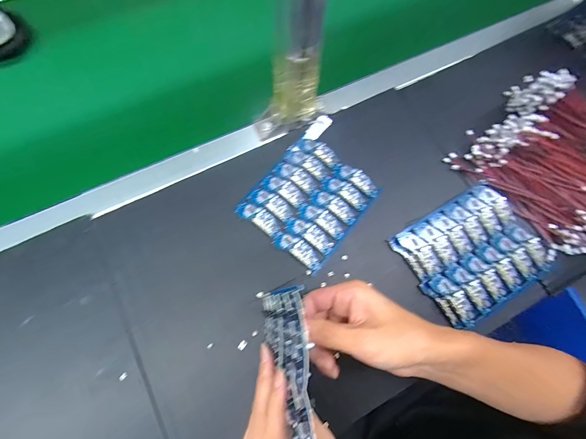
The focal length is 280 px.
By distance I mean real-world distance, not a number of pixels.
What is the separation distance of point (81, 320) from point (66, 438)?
12.4 cm

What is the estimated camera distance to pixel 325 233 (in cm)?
37.1

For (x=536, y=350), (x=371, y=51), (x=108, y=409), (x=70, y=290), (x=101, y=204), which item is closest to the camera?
(x=536, y=350)

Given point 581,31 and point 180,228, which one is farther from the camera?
point 581,31

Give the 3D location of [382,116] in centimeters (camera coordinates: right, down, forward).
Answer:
(14.7, -16.9, 46.2)

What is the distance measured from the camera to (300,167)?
0.395m

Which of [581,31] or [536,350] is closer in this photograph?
[536,350]

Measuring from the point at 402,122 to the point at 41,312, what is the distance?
0.561 m

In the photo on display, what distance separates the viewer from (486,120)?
1.435ft

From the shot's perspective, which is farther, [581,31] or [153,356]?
[581,31]

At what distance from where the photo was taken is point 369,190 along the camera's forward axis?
15.40 inches

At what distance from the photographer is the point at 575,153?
385mm

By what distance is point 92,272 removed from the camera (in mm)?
356

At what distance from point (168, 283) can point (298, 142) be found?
262mm

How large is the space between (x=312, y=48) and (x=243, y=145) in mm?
175

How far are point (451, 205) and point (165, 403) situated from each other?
16.99 inches

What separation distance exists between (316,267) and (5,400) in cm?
38.8

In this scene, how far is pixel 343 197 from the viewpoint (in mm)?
385

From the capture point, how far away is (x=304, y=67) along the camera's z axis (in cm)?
31.1

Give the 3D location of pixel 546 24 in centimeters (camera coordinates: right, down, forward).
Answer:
(42.9, -33.0, 47.6)

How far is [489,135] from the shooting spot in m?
0.415

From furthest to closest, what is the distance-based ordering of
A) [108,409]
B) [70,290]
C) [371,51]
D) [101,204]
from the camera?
[371,51], [101,204], [70,290], [108,409]

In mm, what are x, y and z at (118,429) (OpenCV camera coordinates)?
(-193, 233, 312)
